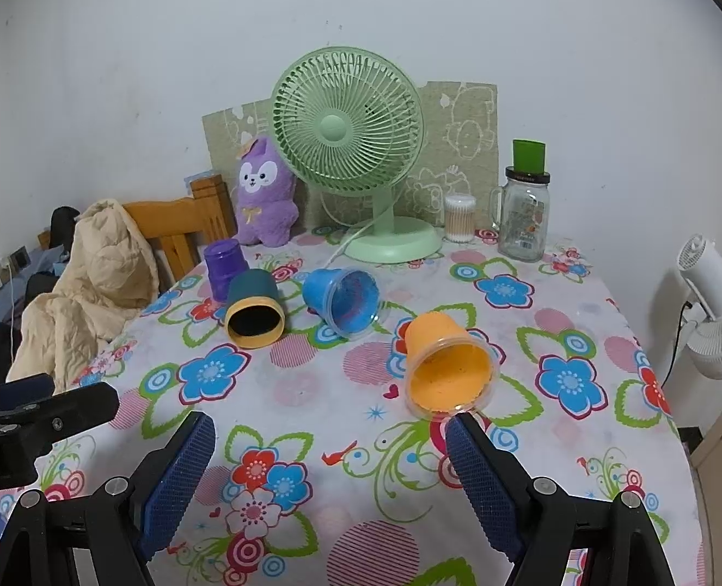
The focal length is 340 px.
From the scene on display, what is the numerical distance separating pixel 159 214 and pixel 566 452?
88.1 cm

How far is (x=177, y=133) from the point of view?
62.6cm

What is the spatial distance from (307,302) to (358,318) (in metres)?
0.060

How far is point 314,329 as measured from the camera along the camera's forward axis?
37.6cm

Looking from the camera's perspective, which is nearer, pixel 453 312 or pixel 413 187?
pixel 453 312

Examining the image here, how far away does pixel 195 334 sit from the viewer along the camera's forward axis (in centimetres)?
38.8

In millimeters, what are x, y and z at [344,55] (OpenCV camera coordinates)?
(-12, -298, 342)

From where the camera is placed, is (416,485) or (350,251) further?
(350,251)

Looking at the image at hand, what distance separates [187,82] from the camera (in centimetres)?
56.0

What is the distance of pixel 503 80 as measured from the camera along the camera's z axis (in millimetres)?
465

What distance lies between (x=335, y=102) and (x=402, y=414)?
1.189 ft

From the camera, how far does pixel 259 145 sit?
23.18 inches

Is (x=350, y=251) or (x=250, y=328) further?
(x=350, y=251)

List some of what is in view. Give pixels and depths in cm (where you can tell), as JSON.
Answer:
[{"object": "purple cup", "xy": [224, 269], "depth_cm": 42.2}, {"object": "green desk fan", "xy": [351, 145], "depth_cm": 39.3}, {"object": "green lid", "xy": [529, 156], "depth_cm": 41.5}, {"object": "cotton swab box", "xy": [458, 217], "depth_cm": 54.1}, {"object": "blue cup", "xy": [343, 298]}, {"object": "orange cup", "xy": [447, 367], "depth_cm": 29.8}]

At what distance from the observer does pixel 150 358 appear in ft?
1.150

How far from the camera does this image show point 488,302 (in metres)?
0.396

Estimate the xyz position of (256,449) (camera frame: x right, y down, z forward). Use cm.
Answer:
(-8.3, 12.6, 23.9)

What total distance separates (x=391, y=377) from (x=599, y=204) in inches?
22.09
